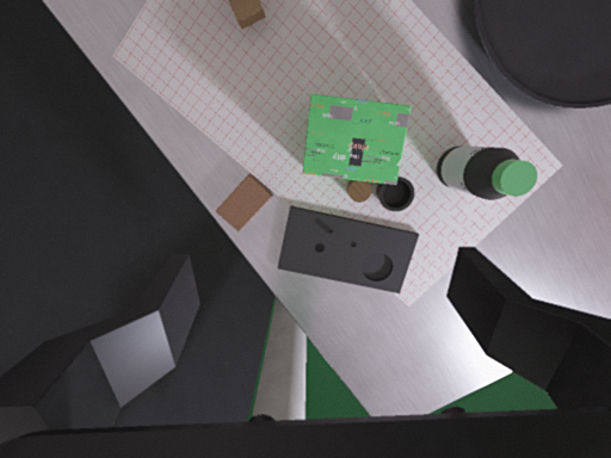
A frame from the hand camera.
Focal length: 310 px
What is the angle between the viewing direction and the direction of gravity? 16°
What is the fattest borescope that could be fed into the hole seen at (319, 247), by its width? 1.2 cm
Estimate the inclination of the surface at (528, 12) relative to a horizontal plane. 0°
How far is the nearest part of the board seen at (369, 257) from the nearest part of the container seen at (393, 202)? 2.4 cm
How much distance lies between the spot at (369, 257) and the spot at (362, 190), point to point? 9.3 cm
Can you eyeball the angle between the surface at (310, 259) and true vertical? 90°
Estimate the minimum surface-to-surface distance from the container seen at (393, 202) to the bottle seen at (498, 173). 3.6 cm
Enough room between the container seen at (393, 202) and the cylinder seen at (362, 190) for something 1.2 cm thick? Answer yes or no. No
